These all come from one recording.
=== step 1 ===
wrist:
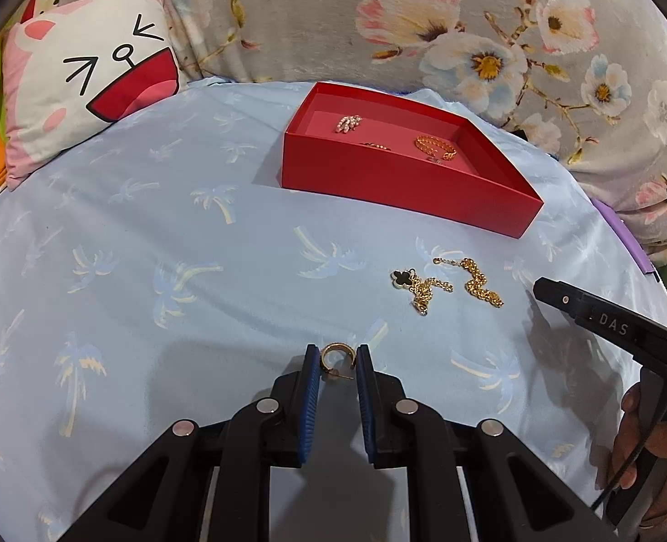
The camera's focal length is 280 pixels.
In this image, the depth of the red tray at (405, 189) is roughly 0.216 meters.
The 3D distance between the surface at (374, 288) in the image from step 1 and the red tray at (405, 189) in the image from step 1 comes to 0.098 meters.
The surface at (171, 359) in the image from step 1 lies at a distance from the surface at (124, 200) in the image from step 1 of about 0.159 meters.
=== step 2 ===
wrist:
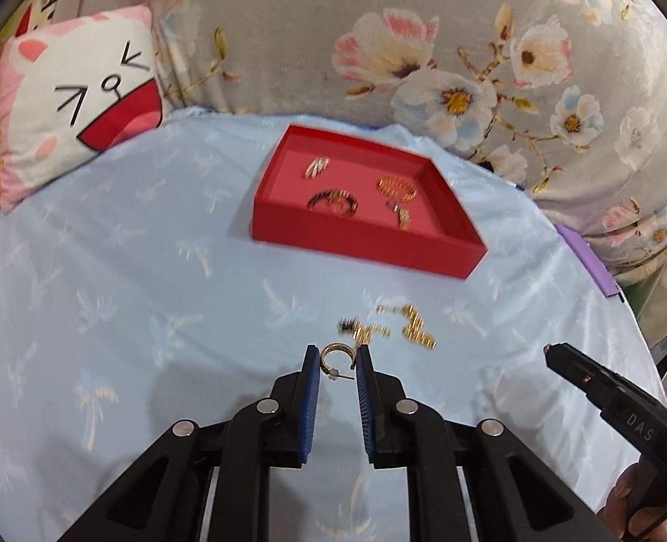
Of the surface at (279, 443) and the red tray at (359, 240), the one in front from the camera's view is the surface at (279, 443).
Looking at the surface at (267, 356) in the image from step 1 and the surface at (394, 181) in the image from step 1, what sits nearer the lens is the surface at (267, 356) in the image from step 1.
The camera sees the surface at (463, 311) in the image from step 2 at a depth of 0.264 meters.
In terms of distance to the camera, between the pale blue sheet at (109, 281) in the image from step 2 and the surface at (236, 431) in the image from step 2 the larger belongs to the pale blue sheet at (109, 281) in the image from step 2.
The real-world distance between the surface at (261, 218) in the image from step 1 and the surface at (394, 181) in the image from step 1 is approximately 0.107 meters.
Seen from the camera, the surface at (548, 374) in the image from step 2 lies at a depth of 0.224 meters.
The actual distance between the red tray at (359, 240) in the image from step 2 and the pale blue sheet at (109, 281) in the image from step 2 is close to 0.232 meters.
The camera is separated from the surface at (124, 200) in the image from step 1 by 0.183 meters.
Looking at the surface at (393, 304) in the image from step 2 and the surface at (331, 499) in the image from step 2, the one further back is the surface at (393, 304) in the image from step 2.
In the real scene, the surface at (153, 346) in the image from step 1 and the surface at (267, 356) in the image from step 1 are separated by 0.059 meters, point to point.
